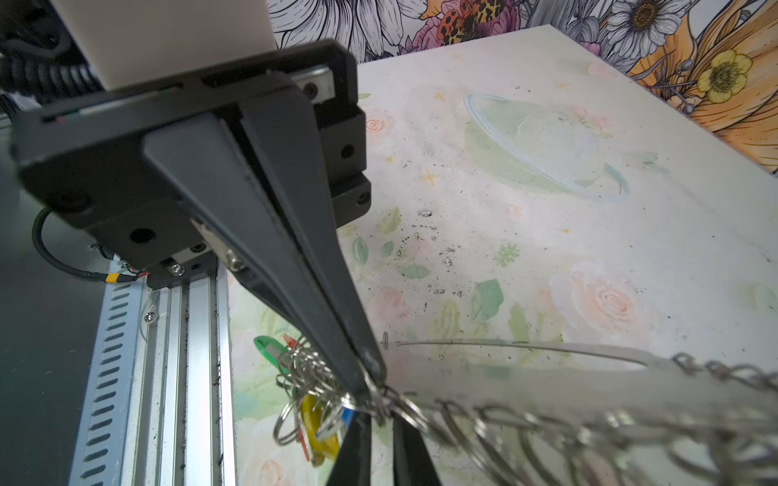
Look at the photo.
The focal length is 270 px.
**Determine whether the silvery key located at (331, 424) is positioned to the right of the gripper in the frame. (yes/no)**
no

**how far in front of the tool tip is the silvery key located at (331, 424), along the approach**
0.7 centimetres ahead.

